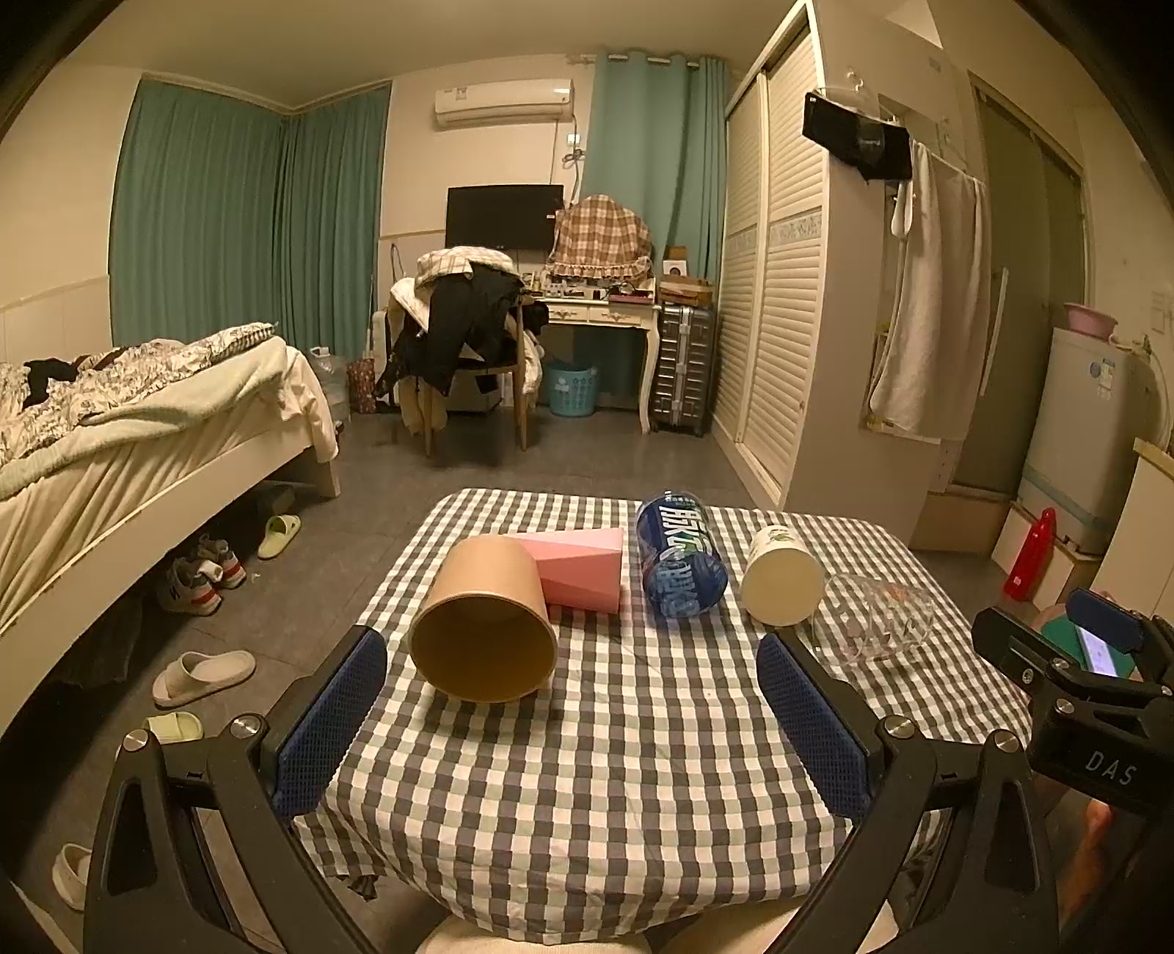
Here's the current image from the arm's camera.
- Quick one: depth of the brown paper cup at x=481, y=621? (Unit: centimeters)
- Approx. 31.3 centimeters.
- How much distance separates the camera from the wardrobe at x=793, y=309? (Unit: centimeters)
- Approx. 140.1 centimeters.
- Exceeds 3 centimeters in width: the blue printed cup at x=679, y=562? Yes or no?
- Yes.
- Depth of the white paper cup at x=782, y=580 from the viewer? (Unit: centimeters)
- Approx. 32.5 centimeters.
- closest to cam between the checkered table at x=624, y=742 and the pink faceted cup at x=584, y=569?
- The checkered table.
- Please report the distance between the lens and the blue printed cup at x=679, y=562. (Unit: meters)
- Approx. 0.320 meters.
